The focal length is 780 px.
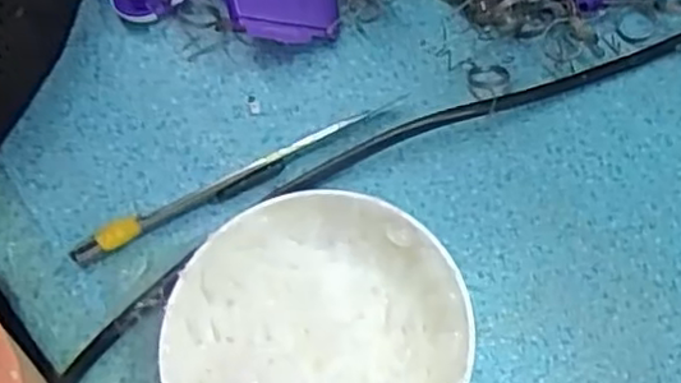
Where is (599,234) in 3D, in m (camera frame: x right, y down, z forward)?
(0.102, 0.017, 0.296)

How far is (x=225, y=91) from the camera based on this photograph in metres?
0.351

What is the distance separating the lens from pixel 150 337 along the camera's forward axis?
30.5cm

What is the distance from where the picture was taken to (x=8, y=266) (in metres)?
0.333

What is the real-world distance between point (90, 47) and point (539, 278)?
22.6cm

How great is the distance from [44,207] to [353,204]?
0.136 m

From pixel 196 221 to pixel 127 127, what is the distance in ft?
0.190

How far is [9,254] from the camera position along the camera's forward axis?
0.335 metres

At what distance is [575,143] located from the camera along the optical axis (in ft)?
1.035

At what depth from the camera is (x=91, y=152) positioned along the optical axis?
13.73 inches

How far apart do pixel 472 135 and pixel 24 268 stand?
18.8 cm

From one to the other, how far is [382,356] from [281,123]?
11.6 cm

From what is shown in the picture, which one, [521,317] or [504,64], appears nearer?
[521,317]

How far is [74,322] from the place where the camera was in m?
0.317

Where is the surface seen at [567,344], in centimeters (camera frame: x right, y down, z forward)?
(8.6, 5.7, 28.1)

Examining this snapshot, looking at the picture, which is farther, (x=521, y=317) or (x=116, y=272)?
(x=116, y=272)

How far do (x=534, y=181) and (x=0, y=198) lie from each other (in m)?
0.223

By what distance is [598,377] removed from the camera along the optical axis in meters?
0.274

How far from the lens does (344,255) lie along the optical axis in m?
0.302

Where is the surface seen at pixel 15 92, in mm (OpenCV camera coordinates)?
(-126, -38, 329)
